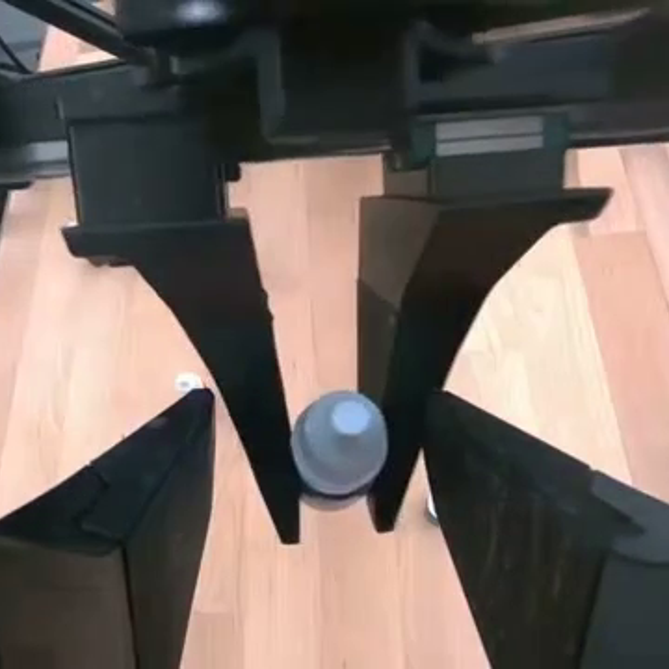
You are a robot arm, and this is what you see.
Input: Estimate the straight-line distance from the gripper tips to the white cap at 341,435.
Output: Around 0.3 inches
